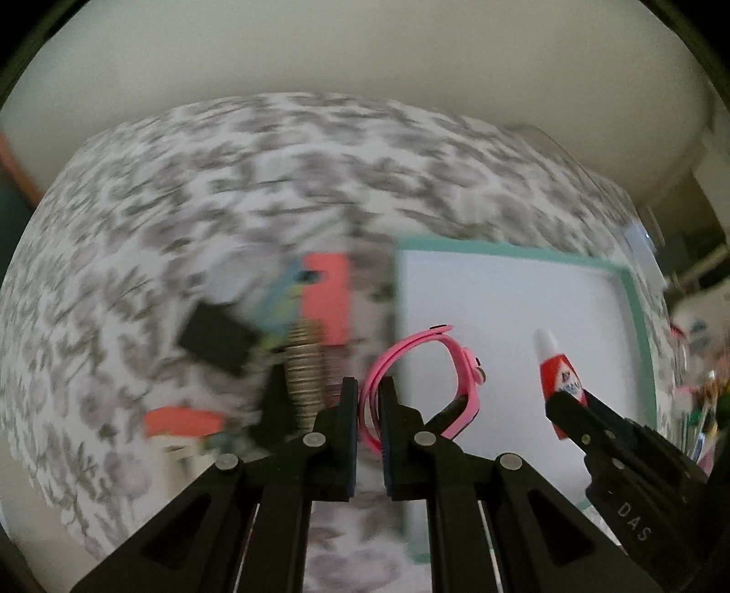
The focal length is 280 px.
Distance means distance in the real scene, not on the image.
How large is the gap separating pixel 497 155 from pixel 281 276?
1.007ft

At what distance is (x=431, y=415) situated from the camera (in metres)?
0.185

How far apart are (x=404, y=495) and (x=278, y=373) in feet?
0.440

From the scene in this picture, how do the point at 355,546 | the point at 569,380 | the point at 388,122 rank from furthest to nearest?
the point at 388,122 → the point at 355,546 → the point at 569,380

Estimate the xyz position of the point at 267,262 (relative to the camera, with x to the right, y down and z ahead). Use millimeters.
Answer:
(-80, -43, 221)

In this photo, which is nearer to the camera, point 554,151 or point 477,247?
point 477,247

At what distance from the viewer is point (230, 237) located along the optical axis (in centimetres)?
22.7

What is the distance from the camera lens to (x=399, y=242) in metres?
0.198

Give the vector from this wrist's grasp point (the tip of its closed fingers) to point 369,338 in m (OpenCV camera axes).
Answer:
(0.005, -0.016, 0.074)

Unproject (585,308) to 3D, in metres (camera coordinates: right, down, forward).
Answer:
(0.226, -0.006, 0.221)

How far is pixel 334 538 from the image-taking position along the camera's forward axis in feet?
0.497

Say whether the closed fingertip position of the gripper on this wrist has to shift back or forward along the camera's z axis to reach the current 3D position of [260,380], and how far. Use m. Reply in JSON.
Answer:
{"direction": "forward", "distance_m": 0.059}

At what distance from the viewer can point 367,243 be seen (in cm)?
23.1

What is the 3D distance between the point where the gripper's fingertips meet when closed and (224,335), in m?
0.105

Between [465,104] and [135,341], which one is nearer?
[135,341]

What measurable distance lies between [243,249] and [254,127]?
20.8cm

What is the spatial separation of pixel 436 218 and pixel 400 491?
0.233 meters

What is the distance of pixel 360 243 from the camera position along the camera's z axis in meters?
0.231

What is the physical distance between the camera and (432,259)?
221 millimetres

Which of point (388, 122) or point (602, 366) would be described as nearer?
point (602, 366)

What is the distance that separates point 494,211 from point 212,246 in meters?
0.277

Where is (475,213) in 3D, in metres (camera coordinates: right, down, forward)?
(0.111, -0.100, 0.251)

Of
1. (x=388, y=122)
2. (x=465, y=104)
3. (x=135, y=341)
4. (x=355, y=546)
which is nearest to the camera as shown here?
(x=355, y=546)

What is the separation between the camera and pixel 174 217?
23.6cm

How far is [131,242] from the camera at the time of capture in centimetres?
22.4

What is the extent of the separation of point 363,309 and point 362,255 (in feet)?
0.156

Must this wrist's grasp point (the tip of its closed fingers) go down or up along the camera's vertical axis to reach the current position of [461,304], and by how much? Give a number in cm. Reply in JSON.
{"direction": "up", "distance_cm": 4.2}
